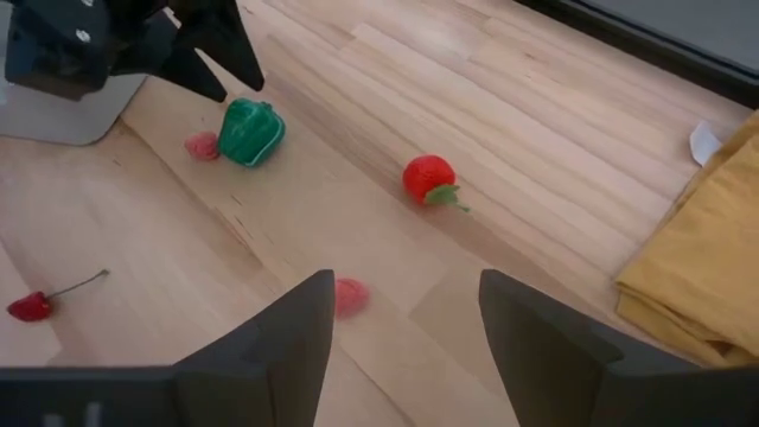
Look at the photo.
Question: Were the red chili seen at (29, 305) moved across to the gripper's other side, would it appear right of the gripper in the image?
Answer: yes

Question: If the aim is to nudge the red tomato seen at (428, 178) so it ends up nearer the red chili seen at (29, 305), should the gripper contact the red tomato seen at (428, 178) on its right or left side from the camera's perspective?
Answer: right

Question: If you crop this photo a little at a time from the bottom edge, which of the red chili seen at (29, 305) or the red tomato seen at (428, 178) gets cut off first?
Answer: the red chili

